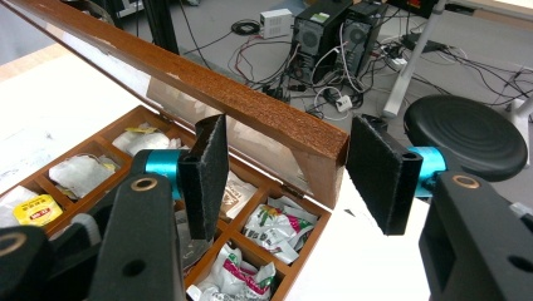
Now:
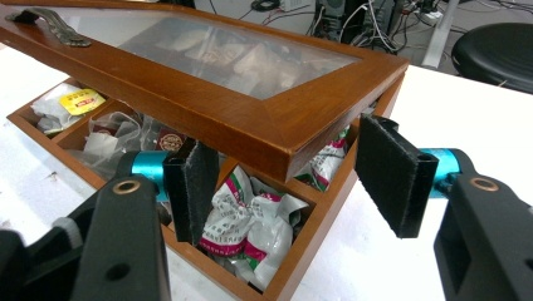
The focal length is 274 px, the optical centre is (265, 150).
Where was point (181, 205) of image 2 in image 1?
on the gripper
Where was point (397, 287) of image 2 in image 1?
out of view
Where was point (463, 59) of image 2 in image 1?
[412, 126]
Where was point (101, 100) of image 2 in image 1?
[55, 211]
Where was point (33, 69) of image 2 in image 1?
out of view
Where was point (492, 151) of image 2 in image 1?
[399, 276]
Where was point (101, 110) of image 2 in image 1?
[54, 226]
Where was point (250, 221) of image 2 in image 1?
out of view
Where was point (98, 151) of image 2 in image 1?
hidden
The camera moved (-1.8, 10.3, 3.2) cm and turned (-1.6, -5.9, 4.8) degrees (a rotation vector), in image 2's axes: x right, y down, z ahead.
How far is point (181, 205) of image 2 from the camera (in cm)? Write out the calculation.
In image 1: it moves with the camera, so can't triangulate
Depth ≈ 6.8 cm
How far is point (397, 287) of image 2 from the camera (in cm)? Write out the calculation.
In image 1: out of view, so can't triangulate
Depth ≈ 16.6 cm
